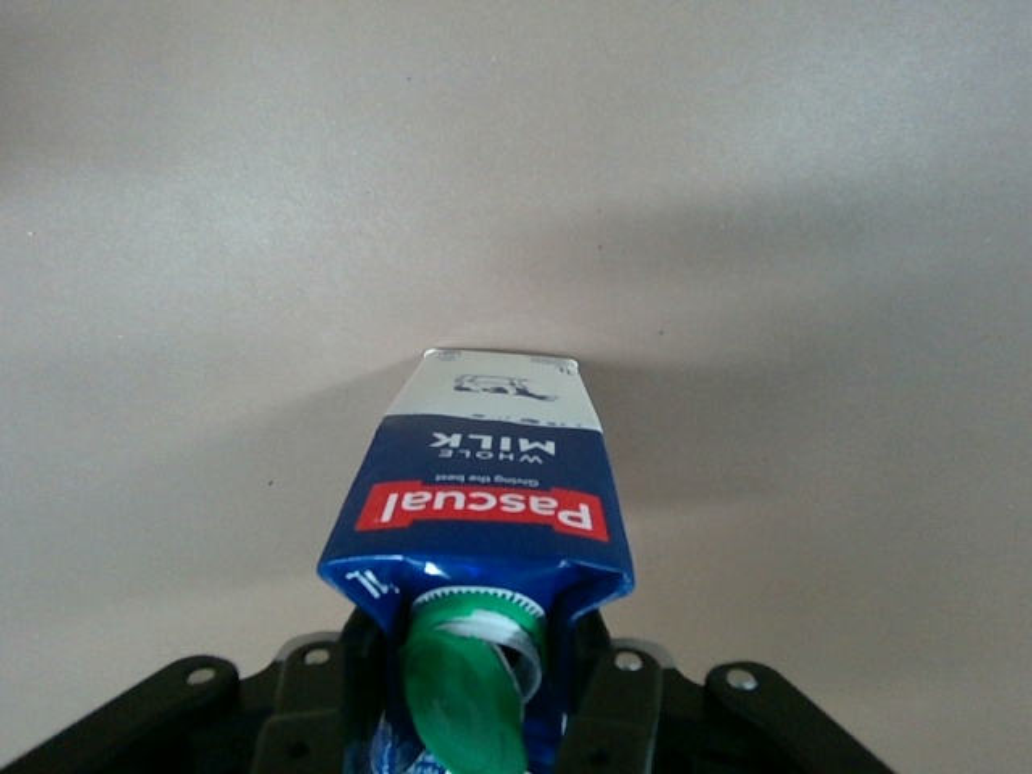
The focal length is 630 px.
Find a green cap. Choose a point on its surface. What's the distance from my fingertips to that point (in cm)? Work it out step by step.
Where the fingertips would meet: at (481, 630), depth ≈ 16.4 cm
Green cap: at (463, 697), depth ≈ 12.2 cm
Ahead = object depth − fingertip depth = 12.2 − 16.4 = -4.2 cm
Right of the fingertips ≈ -0.1 cm
Down from the fingertips ≈ -0.3 cm
Straight-line distance = √(ahead² + right² + down²) = √((-4.2)² + (-0.1)² + (-0.3)²) = 4.2 cm
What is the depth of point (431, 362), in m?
0.271
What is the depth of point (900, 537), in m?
0.343
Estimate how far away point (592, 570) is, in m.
0.130
